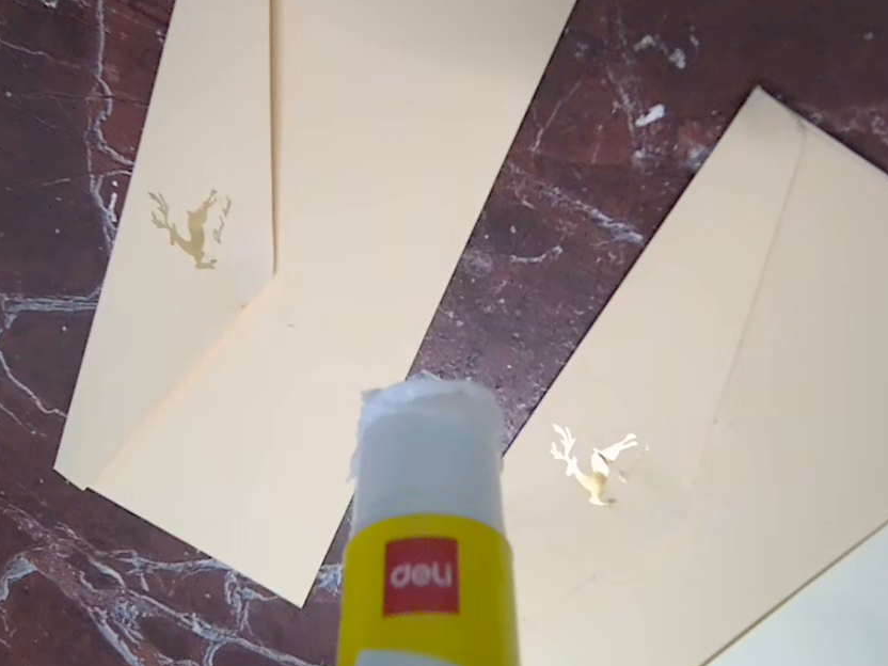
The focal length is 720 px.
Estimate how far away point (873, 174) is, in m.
0.194
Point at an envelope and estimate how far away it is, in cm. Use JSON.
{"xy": [365, 33], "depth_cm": 21.2}
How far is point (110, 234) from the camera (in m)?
0.249
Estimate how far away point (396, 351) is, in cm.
23.9
